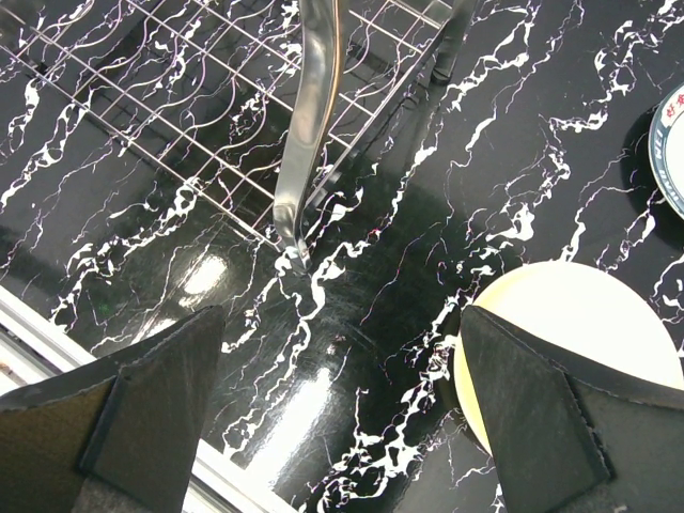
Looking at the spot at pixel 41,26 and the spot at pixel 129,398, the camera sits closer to the spot at pixel 129,398.
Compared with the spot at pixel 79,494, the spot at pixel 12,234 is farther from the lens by 0.36 m.
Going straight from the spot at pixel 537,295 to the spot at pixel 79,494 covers 0.40 m.
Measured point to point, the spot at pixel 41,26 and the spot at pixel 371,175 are 0.42 m apart.
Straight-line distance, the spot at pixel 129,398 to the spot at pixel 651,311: 0.43 m.
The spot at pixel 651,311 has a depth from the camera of 0.38 m.
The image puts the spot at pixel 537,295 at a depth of 0.40 m.
